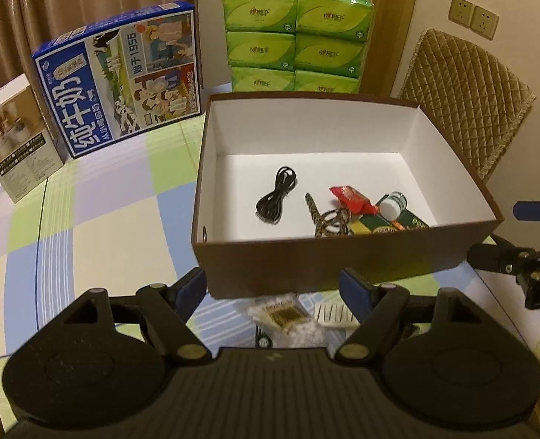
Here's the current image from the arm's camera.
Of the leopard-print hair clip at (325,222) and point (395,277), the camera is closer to point (395,277).
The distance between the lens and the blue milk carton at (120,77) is 37.0 centimeters.
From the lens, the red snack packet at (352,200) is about 35.1 centimeters away.
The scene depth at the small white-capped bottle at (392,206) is 35.9 centimeters.
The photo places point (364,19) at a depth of 36.7 centimeters.
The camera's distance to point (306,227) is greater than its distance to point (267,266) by 12.5 centimeters.
